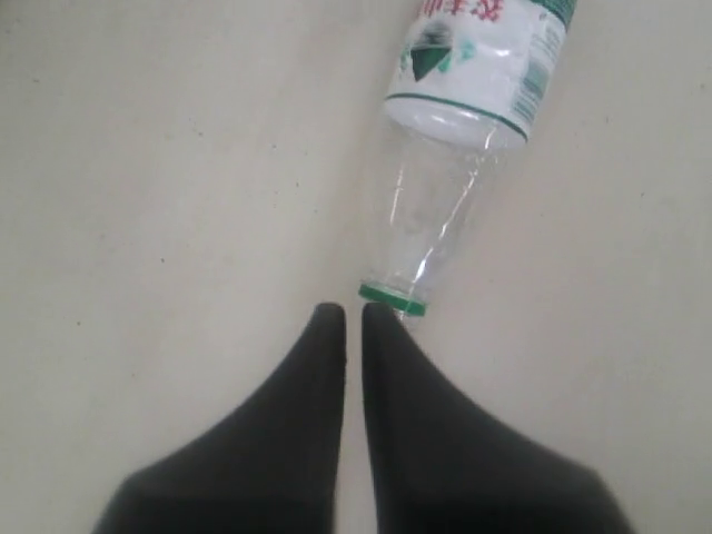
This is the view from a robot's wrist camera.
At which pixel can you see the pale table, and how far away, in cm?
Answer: (168, 166), 30.1 cm
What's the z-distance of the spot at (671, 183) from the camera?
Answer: 27.6 cm.
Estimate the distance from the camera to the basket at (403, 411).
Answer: No basket in view, so I can't say.
